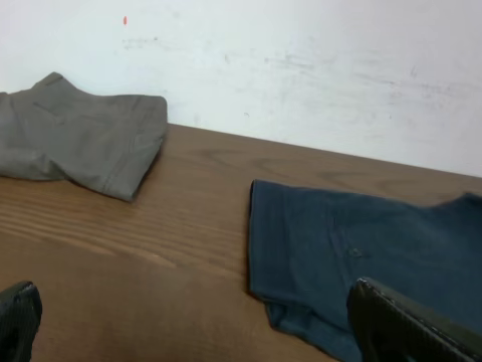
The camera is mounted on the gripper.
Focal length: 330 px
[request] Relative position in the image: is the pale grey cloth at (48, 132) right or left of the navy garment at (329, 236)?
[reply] left
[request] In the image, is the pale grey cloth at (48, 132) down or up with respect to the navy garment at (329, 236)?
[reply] up
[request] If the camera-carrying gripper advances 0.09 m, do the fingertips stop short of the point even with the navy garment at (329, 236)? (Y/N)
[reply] Y
